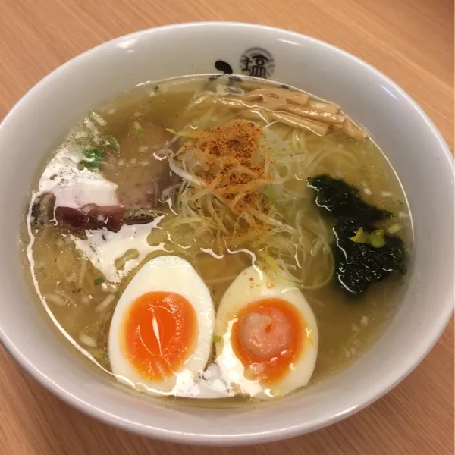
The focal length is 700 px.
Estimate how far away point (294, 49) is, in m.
0.308
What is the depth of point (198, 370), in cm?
27.1
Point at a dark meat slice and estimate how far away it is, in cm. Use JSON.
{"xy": [76, 214], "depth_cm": 30.4}
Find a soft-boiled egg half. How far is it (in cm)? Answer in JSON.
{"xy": [162, 328], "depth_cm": 27.3}
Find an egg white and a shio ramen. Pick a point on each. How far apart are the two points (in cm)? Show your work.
Egg white: at (171, 283), depth ≈ 28.6 cm
Shio ramen: at (217, 240), depth ≈ 30.3 cm
Gap in the image plane ≈ 2.6 cm
Depth gap = 30.3 − 28.6 = 1.7 cm
Total distance = √(gap in the image plane² + depth gap²) = √(2.6² + 1.7²) = 3.1 cm
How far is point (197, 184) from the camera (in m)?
0.305
